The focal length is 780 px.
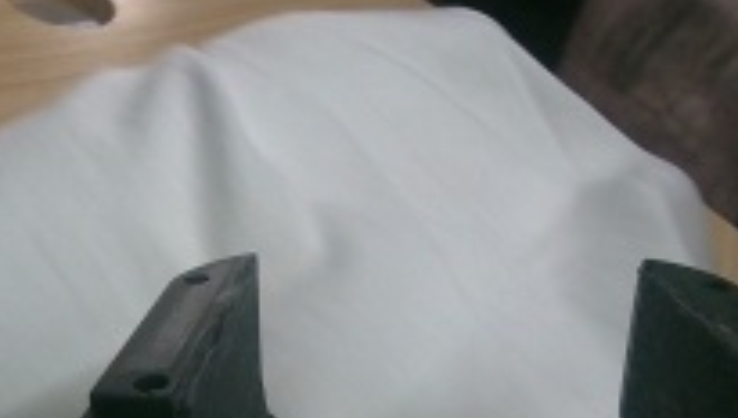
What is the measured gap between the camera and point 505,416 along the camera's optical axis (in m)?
0.25

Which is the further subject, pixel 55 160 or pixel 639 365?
pixel 55 160

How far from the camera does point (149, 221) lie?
274mm

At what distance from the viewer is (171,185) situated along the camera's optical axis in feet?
0.95

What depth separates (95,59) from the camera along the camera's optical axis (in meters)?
0.34

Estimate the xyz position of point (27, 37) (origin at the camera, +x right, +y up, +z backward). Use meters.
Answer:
(-0.144, 0.071, -0.339)

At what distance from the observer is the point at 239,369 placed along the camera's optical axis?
95 millimetres

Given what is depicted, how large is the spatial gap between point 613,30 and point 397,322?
1.13 m

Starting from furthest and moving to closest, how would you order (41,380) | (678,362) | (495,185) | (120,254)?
(495,185) > (120,254) > (41,380) > (678,362)

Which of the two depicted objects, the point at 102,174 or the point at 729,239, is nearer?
the point at 102,174

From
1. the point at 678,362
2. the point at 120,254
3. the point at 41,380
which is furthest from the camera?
the point at 120,254

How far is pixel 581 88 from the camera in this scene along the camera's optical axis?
134.5 cm

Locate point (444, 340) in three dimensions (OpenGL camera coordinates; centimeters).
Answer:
(2.7, -4.6, -27.2)

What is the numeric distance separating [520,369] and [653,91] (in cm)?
110.4

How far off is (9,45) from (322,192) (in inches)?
5.67

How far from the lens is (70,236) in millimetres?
259

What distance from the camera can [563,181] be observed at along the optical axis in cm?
38.9

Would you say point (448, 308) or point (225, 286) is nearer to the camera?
point (225, 286)

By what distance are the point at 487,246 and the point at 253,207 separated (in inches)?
3.94

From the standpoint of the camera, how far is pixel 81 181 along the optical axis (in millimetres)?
280

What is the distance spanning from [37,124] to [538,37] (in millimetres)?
1179

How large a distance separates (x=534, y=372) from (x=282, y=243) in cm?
10.2

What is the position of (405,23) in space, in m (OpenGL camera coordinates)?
(0.021, 0.104, -0.457)
